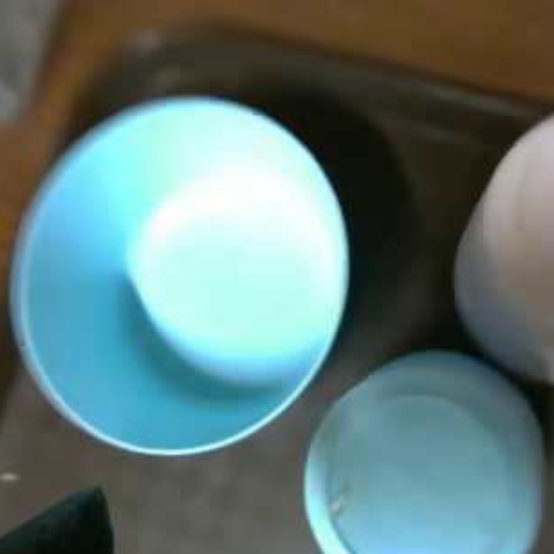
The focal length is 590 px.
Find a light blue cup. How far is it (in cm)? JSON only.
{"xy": [181, 271], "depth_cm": 24.6}
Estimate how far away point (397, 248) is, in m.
0.232
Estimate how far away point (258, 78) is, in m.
0.252
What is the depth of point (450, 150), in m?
0.232
